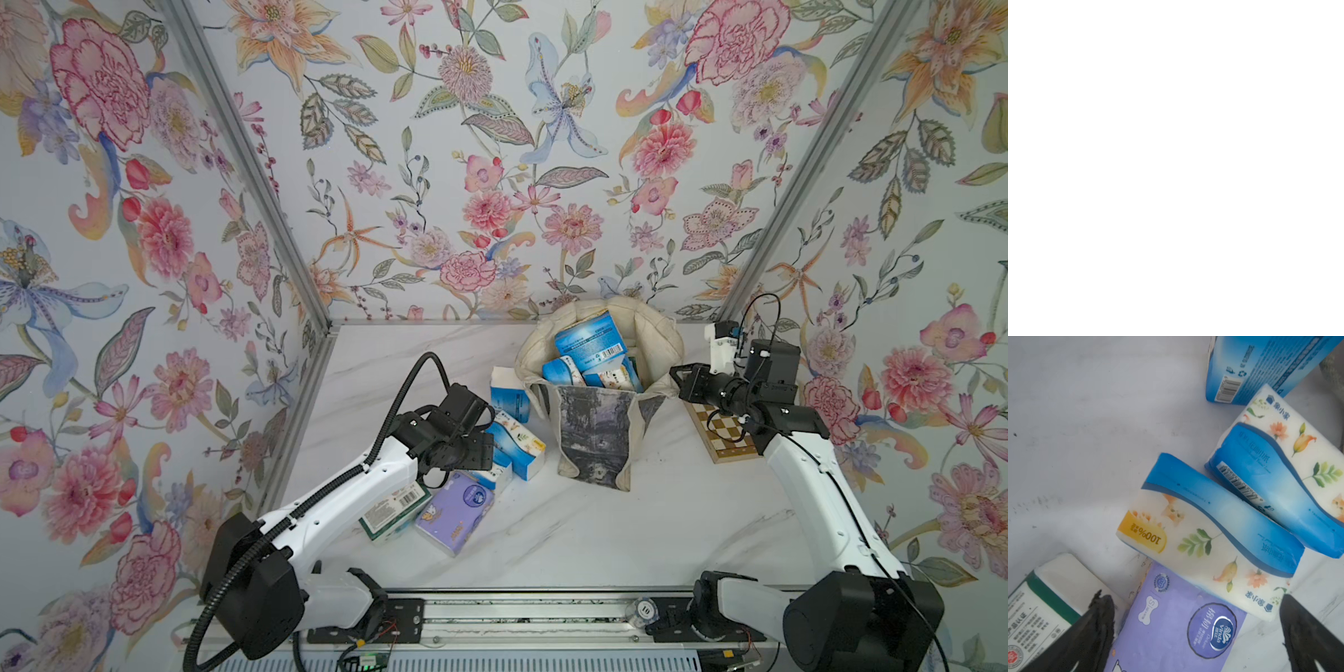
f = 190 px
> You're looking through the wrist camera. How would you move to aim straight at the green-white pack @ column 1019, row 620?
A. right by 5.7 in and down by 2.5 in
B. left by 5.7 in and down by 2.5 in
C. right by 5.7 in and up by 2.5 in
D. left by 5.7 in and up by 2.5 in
B. left by 5.7 in and down by 2.5 in
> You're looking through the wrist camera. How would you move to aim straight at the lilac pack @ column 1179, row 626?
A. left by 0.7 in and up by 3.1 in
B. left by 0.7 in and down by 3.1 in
B. left by 0.7 in and down by 3.1 in
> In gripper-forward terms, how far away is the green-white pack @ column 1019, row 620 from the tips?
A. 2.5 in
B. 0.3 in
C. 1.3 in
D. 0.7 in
C. 1.3 in
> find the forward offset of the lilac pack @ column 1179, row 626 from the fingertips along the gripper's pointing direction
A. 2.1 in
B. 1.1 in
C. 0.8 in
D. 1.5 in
D. 1.5 in
